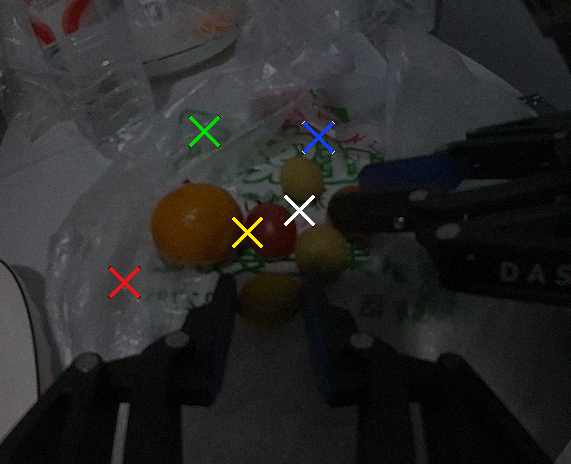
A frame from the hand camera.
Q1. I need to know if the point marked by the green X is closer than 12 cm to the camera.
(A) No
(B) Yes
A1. A

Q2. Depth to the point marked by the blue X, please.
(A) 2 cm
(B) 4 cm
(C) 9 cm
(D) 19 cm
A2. D

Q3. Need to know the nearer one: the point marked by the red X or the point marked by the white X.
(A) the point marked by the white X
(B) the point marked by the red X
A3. B

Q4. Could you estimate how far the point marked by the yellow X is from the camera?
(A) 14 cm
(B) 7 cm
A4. A

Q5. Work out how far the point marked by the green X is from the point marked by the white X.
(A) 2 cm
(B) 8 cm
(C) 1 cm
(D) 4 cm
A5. B

